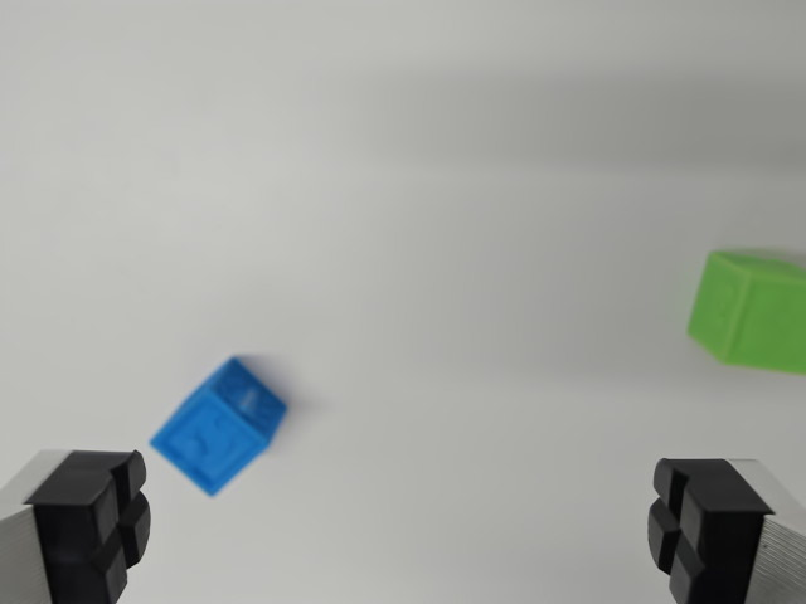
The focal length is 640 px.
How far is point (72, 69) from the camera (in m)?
0.387
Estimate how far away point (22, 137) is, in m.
0.399
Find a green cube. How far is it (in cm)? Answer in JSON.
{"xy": [748, 317], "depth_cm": 36.3}
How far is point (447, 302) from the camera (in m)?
0.420
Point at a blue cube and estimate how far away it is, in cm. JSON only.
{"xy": [228, 422], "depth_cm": 39.3}
